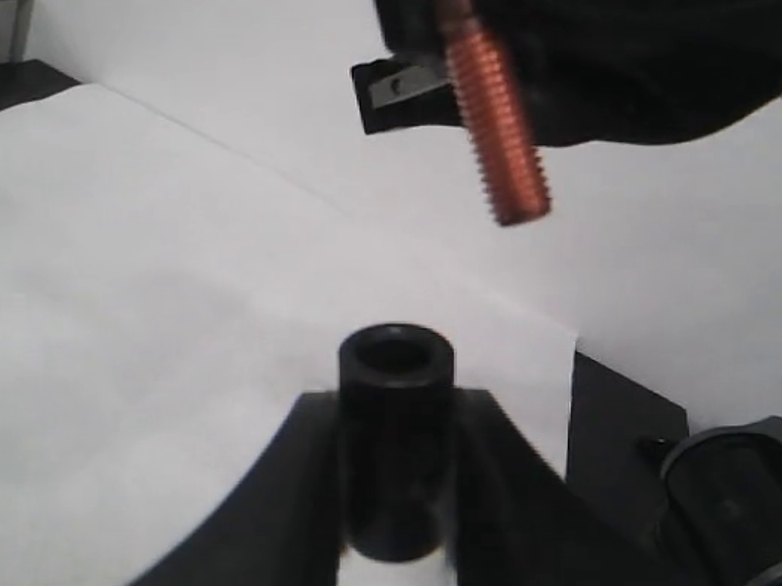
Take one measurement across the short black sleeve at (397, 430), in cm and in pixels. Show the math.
Physical size ≈ 3.4 cm
Opposite edges: (397, 324), (397, 562)
Size in the image = 562 - 324 = 238 px
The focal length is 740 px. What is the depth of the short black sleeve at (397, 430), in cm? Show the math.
Distance = focal length × physical size / size in the image = 740 × 3.4 / 238 = 10.6 cm
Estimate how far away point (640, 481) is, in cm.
61.4
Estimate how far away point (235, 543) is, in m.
0.075
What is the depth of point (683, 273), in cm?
66.7
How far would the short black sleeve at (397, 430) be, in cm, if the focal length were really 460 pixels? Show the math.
Distance = focal length × physical size / size in the image = 460 × 3.4 / 238 = 6.6 cm
